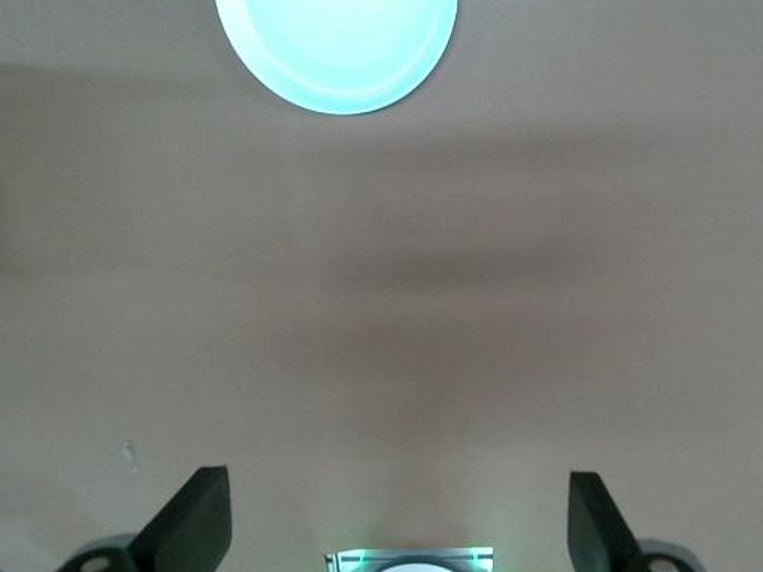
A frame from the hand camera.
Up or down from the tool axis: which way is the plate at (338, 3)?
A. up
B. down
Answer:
A
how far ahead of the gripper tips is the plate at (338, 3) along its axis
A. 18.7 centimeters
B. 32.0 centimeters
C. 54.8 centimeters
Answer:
B
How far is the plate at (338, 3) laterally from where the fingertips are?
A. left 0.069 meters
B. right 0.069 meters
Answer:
A
